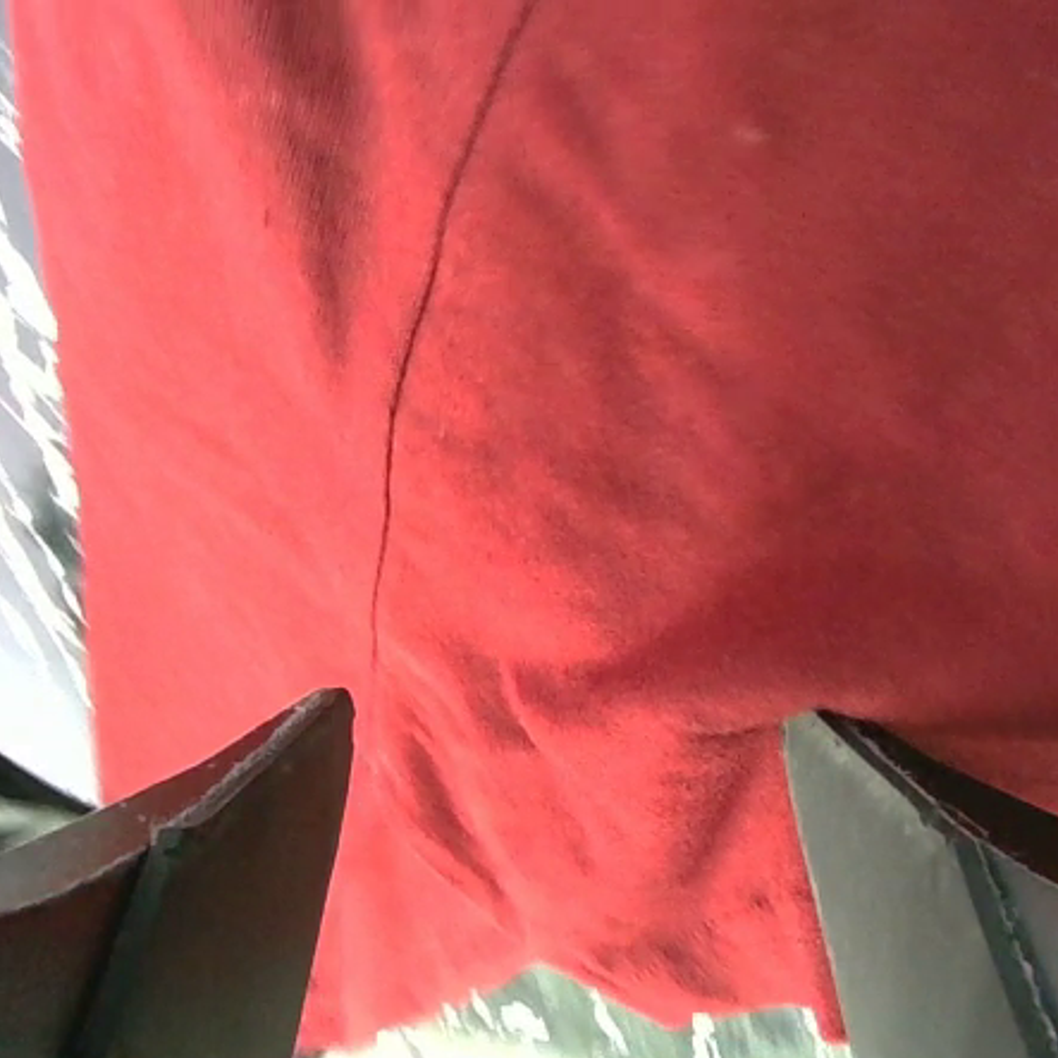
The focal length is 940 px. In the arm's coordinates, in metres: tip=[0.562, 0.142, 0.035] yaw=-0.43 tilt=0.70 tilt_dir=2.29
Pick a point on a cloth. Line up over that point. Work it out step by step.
Cloth: at (603, 383)
Where the gripper would land: (605, 671)
Error right in the image ~ -0.006 m
Error up in the image ~ 0.047 m
Image right, in the arm's axes = (cos(yaw), sin(yaw)) = (cos(-0.43), sin(-0.43)) = (0.909, -0.417)
Image up, in the arm's axes = (-sin(yaw), cos(yaw)) = (0.417, 0.909)
Move = error right * image right + error up * image up = -0.006 * (0.909, -0.417) + 0.047 * (0.417, 0.909) = (0.014, 0.045) m
Target = tip + move = (0.562, 0.142) + (0.014, 0.045) = (0.576, 0.187) m
Length of the move = sqrt(0.014**2 + 0.045**2) = 0.047 m
Lined up already (within 0.02 m)? 0.047 >= 0.02, so no
